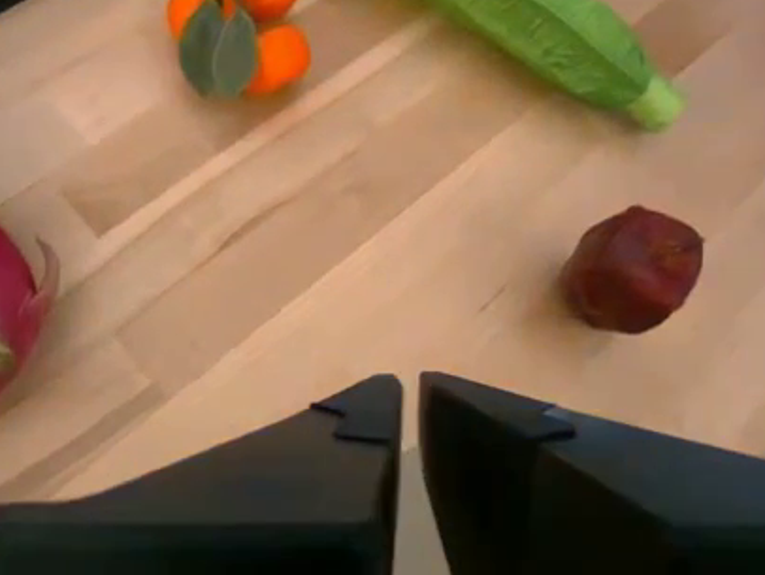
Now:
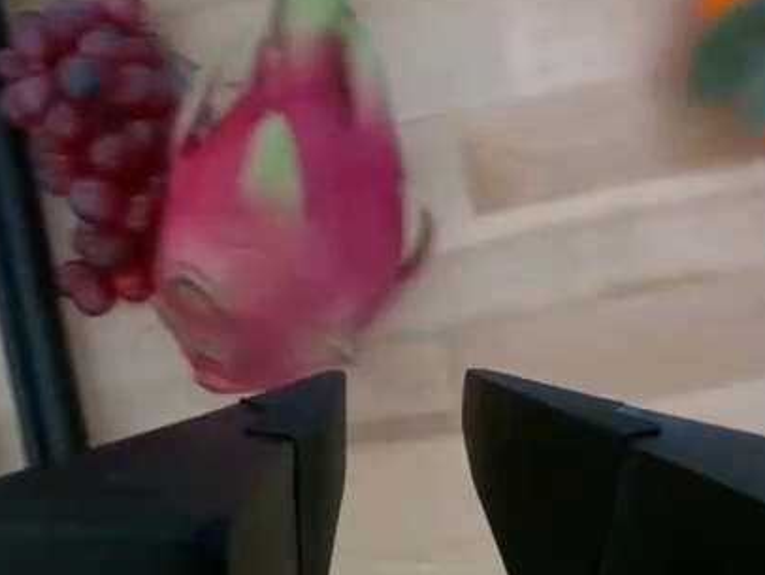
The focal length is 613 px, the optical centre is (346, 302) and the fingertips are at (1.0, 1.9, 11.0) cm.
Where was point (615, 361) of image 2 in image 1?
[251, 290]
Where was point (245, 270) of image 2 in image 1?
out of view
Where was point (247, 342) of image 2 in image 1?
out of view
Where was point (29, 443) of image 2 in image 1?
out of view
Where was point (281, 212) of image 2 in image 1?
out of view
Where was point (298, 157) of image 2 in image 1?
out of view
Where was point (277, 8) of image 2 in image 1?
out of view
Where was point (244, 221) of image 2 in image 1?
out of view
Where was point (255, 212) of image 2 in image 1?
out of view
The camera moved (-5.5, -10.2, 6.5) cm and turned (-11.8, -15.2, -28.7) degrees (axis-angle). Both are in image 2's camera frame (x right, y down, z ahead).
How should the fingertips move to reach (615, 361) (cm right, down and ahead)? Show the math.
Same point in image 1: (251, 290)
Lens distortion: small
With the camera's turn undone = (251, 290) rotated by (11.8, 15.2, 28.7) degrees = (458, 161)
Shift in y = 161 - 361 = -200 px
Pixels from centre = 161 - 302 = -141 px
Depth = (focal length × move down - pixels from centre × move ahead) / shift = (613 × (-10.2) - (-141) × 6.5) / (-200) = (-6252.6 - (-916.5)) / (-200) = -5336.1 / (-200) = 26.7 cm
Right of the camera = (x - centre x) × depth / focal length = (615 - 346) × 26.7 / 613 = 11.7 cm
Down from the camera = (y - centre y) × depth / focal length = (361 - 302) × 26.7 / 613 = 2.6 cm
Offset = (right, down, depth) - fingertips = (11.7, 2.6, 26.7) - (1.0, 1.9, 11.0) = (10.7, 0.7, 15.7) cm
If I closed now, would that point be between the fingertips? no
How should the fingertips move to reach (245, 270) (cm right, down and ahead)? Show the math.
Same point in image 1: out of view, so can't triangulate
Depth by eye ≈ 18.3 cm
Right of the camera = (x - centre x) × depth / focal length = (245 - 346) × 18.3 / 613 = -3.0 cm
Down from the camera = (y - centre y) × depth / focal length = (270 - 302) × 18.3 / 613 = -1.0 cm
Offset = (right, down, depth) - fingertips = (-3.0, -1.0, 18.3) - (1.0, 1.9, 11.0) = (-4.0, -2.9, 7.3) cm
If I closed now, would that point be between the fingertips? no
